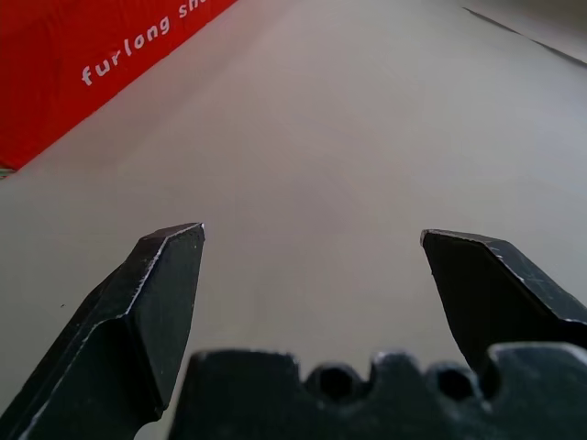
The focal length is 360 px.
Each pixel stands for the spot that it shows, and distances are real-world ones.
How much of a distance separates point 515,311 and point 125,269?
72 millimetres

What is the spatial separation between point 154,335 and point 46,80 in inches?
5.45

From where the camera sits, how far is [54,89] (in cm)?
15.4

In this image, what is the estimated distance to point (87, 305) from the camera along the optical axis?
0.060 metres

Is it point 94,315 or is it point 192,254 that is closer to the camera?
point 94,315

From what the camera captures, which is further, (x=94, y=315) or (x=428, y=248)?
(x=428, y=248)

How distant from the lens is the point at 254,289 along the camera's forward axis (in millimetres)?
132

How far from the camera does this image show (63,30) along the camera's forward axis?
14.3cm

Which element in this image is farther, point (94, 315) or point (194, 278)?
point (194, 278)

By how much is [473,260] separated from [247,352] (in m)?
0.052

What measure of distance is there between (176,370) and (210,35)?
0.623ft

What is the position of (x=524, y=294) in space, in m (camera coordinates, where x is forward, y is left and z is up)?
(0.063, -0.041, -0.013)

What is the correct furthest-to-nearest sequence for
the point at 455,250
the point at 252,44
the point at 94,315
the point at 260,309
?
the point at 252,44 → the point at 260,309 → the point at 455,250 → the point at 94,315

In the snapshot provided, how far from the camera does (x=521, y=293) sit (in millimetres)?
63

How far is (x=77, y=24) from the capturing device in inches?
5.79

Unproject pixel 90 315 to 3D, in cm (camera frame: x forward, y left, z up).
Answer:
(5.8, 3.2, -1.6)

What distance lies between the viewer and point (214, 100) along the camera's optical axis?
0.183 m

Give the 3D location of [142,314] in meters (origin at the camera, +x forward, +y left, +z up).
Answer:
(0.061, 0.025, -0.016)

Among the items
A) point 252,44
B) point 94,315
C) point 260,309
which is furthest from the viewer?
point 252,44

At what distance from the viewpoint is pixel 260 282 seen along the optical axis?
13.4 centimetres

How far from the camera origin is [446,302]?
0.089 metres

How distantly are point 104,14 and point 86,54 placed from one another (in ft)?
0.062

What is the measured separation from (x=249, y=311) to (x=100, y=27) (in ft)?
0.455
